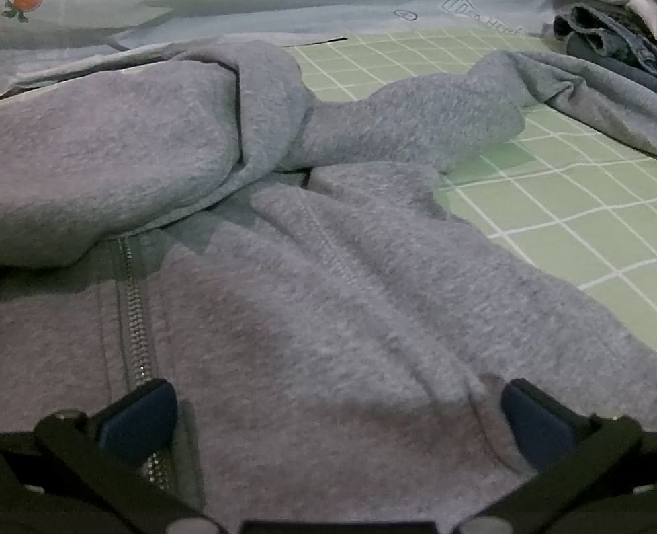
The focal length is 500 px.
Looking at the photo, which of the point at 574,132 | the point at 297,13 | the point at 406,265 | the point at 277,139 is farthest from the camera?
the point at 297,13

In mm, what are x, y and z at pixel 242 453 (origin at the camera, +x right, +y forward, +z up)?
(-24, 133, -53)

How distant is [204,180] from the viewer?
0.654ft

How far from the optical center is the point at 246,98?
0.737 ft

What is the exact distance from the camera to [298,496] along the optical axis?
0.121 meters

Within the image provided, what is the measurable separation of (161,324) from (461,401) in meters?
0.104

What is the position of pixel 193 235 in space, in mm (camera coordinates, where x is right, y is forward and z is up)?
(-55, 198, 13)

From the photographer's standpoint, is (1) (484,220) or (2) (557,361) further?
(1) (484,220)

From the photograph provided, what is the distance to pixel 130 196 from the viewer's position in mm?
179

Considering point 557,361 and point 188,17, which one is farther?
point 188,17

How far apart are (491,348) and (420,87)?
0.162 metres

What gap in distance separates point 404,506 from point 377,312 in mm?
72

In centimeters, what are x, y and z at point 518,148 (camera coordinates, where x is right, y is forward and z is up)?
(12.6, 31.0, 7.9)

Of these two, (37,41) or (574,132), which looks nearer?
(574,132)

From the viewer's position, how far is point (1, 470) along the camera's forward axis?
0.063m

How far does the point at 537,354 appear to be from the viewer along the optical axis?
15.6 cm

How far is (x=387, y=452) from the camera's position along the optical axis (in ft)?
0.437

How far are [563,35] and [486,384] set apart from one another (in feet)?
2.079

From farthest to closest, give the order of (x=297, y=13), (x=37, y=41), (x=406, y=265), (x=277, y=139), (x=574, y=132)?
(x=297, y=13) → (x=37, y=41) → (x=574, y=132) → (x=277, y=139) → (x=406, y=265)

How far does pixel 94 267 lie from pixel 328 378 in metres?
0.104

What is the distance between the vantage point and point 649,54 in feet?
1.500

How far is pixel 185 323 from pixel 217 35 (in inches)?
17.52

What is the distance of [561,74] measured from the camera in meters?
0.361
